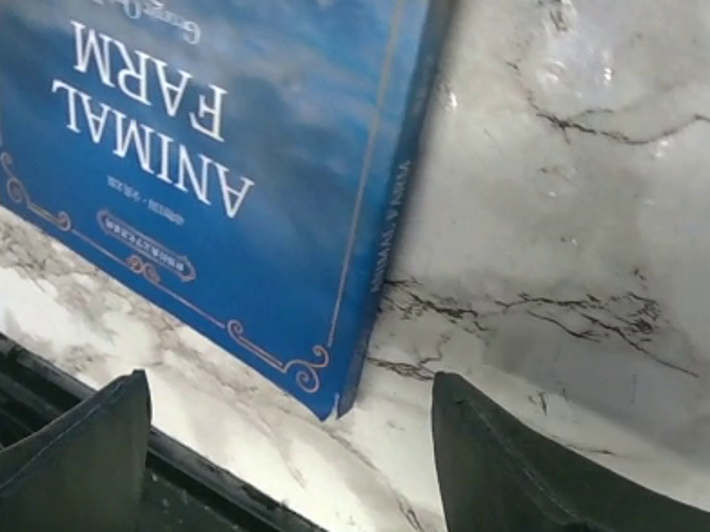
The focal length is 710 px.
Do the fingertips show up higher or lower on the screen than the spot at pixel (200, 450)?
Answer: higher
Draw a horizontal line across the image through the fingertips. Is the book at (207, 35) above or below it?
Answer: above
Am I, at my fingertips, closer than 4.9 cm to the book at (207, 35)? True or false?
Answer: false
